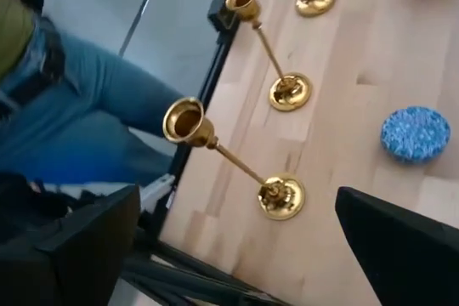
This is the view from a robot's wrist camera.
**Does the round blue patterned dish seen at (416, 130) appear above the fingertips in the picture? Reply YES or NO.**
YES

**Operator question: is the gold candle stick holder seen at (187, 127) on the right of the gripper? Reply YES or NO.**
NO

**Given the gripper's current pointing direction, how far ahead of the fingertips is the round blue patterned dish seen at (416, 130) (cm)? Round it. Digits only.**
18

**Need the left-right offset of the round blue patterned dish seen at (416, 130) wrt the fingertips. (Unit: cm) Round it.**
right by 20

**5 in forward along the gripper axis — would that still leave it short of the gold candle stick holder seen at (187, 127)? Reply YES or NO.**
NO

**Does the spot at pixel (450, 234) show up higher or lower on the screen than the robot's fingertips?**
lower

